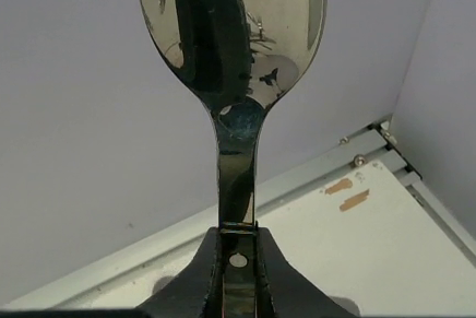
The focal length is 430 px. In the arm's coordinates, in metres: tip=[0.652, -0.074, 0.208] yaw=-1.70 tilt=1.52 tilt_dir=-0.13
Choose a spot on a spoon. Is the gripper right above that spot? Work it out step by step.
Spoon: pixel (231, 9)
Where the gripper would land: (241, 231)
Error right in the image ≈ 0.004 m
Error up in the image ≈ 0.016 m
Image right, in the arm's axes = (cos(yaw), sin(yaw)) = (cos(-1.70), sin(-1.70)) = (-0.129, -0.992)
Image up, in the arm's axes = (-sin(yaw), cos(yaw)) = (0.992, -0.129)
Move = error right · image right + error up · image up = 0.004 · (-0.129, -0.992) + 0.016 · (0.992, -0.129) = (0.015, -0.006) m
Target = tip + move = (0.652, -0.074) + (0.015, -0.006) = (0.667, -0.080) m
Length of the move = √(0.015² + (-0.006)²) = 0.016 m
Lined up (within 0.02 m)? 0.016 < 0.02, so yes
